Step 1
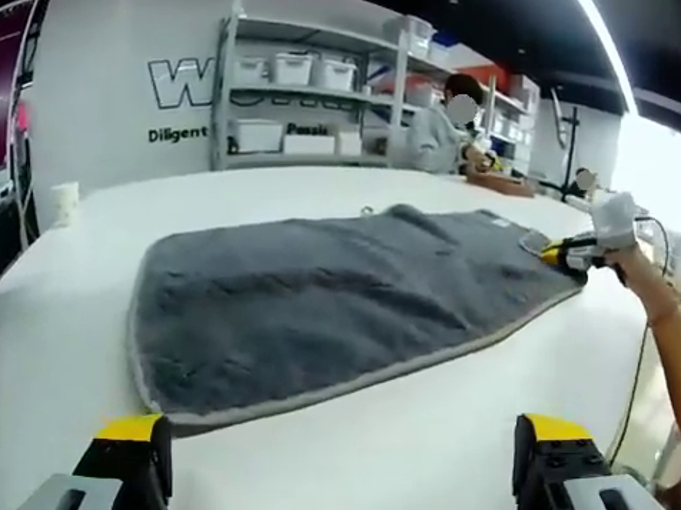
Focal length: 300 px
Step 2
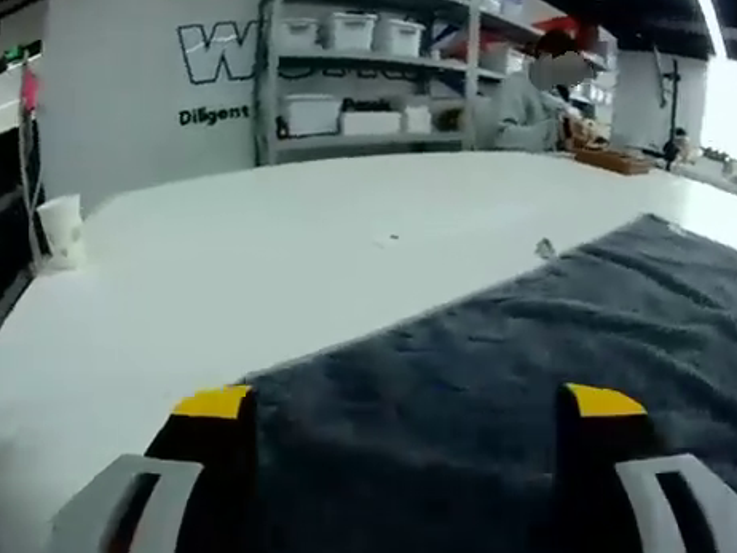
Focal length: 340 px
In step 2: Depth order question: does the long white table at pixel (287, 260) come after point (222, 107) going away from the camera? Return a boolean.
False
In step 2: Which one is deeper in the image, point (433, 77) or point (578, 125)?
Point (433, 77)
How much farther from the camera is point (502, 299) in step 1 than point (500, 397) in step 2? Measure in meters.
0.12 meters
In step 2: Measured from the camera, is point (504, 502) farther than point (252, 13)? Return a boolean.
False
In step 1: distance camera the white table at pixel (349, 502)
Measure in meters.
0.10 meters
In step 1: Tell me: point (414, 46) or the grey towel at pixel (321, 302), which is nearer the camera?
The grey towel at pixel (321, 302)
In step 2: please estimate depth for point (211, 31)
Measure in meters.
1.74 meters
